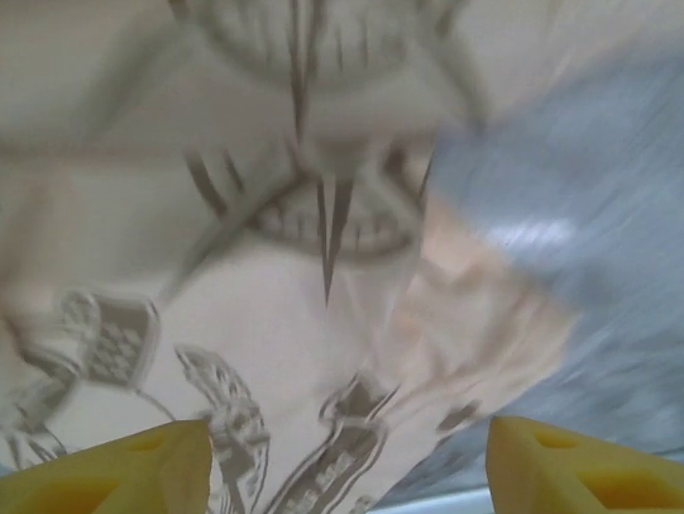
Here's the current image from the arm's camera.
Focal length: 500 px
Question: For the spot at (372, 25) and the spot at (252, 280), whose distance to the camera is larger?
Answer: spot at (252, 280)

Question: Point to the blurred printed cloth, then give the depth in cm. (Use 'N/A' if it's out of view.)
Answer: (283, 336), 14.9 centimeters

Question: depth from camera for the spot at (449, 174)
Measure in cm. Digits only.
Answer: 13.8

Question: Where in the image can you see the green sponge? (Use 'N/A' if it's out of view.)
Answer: N/A

